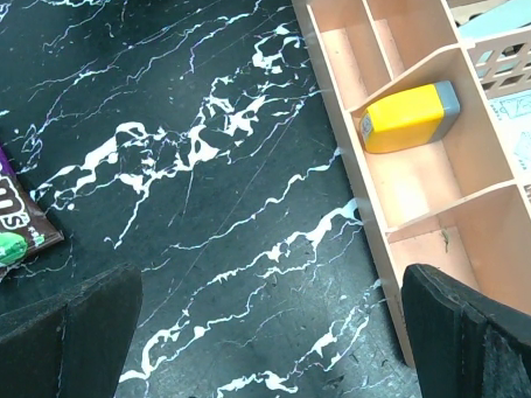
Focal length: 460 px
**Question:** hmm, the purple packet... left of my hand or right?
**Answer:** left

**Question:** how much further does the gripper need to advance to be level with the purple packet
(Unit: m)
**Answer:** 0.094

